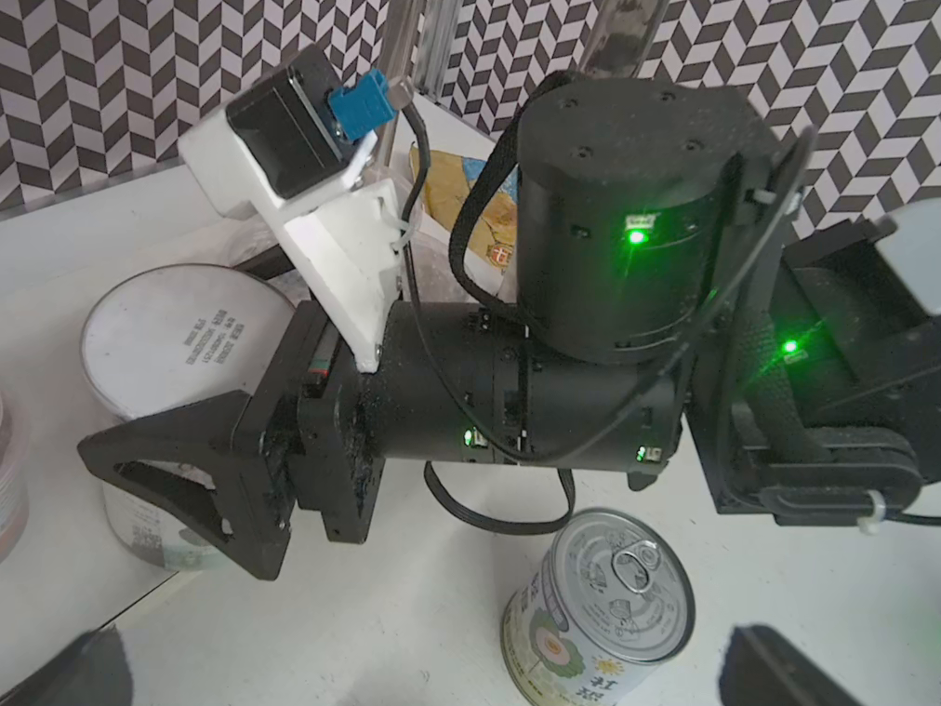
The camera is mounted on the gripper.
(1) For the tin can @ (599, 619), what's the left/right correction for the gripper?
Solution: Right by 9.5 cm.
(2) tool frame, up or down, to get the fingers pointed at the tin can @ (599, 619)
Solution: Down.
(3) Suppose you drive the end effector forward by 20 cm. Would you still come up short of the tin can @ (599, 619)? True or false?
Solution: False.
